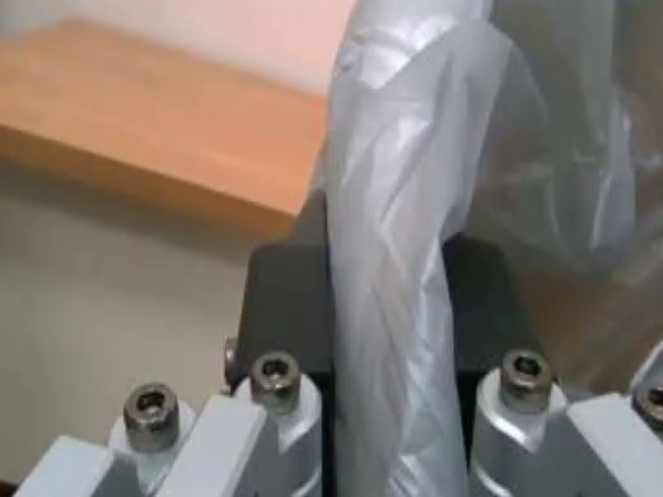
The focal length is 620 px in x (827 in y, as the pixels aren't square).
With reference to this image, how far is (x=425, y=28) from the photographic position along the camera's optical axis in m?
0.11

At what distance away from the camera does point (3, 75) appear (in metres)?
0.35

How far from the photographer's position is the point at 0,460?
0.34 metres

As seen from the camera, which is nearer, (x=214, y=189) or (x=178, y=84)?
(x=214, y=189)

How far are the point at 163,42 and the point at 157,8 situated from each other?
0.083 feet

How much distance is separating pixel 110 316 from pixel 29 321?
0.04 m

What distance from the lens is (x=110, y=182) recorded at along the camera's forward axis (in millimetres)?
289

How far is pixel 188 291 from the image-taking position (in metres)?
0.33

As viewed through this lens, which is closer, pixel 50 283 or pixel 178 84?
pixel 50 283

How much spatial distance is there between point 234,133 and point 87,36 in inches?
8.21

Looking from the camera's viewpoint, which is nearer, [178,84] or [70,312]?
[70,312]

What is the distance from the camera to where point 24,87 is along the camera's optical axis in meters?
0.34

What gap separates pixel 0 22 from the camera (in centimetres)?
58.7

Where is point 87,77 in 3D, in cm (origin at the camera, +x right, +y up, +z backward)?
(-16.2, 8.5, -40.3)

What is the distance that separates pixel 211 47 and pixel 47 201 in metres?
0.33

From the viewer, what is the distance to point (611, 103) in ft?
0.46

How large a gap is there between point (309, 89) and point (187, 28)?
5.08 inches

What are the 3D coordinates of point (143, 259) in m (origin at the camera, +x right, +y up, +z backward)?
(-0.098, -0.004, -0.319)

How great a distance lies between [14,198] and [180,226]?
83 millimetres

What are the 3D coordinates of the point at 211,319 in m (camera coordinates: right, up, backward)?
(-0.064, -0.028, -0.331)

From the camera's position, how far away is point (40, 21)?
59.0 centimetres
